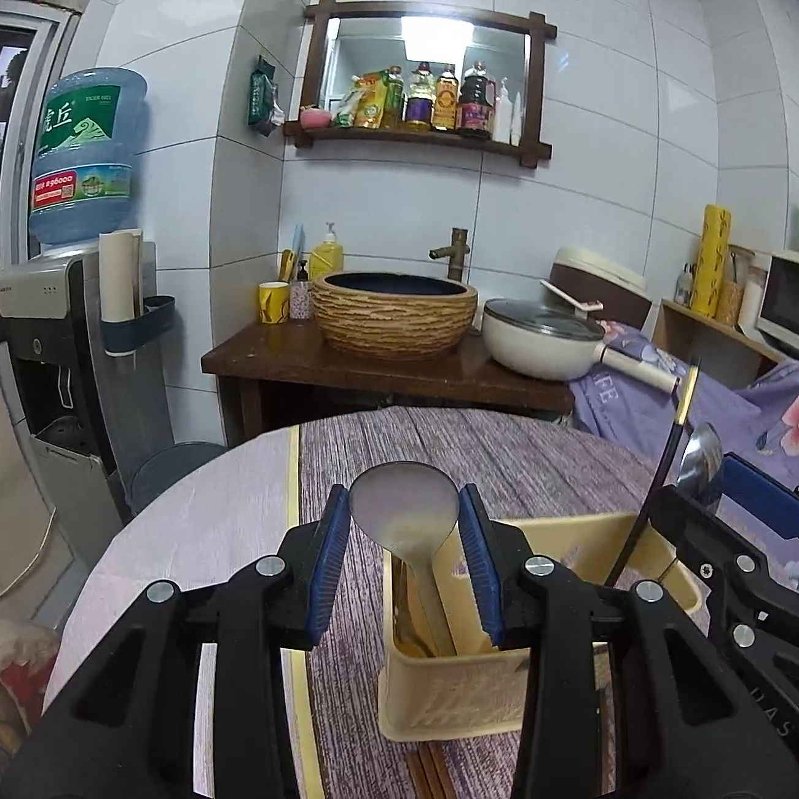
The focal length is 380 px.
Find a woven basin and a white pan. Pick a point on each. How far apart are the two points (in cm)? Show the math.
Woven basin: pixel (377, 314), depth: about 70.7 cm
White pan: pixel (533, 339), depth: about 69.9 cm
Gap across the image: about 30.6 cm
Depth gap = 70.7 - 69.9 = 0.8 cm
Distance = sqrt(gap across the image^2 + depth gap^2) = sqrt(30.6^2 + 0.8^2) = 30.6 cm
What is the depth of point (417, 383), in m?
0.715
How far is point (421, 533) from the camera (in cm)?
11.0
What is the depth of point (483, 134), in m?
0.802
